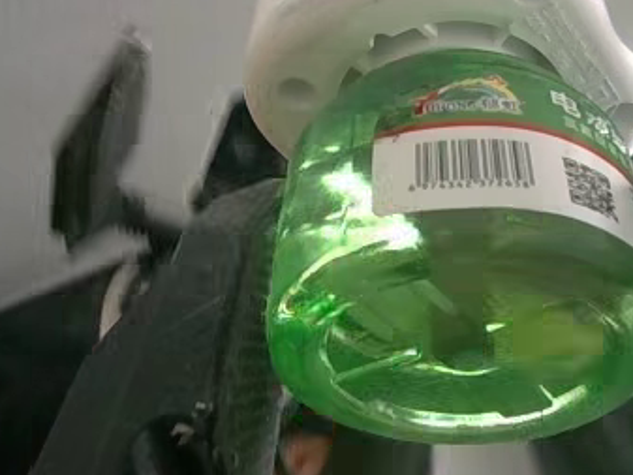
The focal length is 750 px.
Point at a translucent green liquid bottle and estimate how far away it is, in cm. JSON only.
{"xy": [470, 284], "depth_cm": 7.0}
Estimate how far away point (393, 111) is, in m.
0.079
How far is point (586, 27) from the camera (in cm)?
9.6
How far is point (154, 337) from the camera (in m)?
0.068
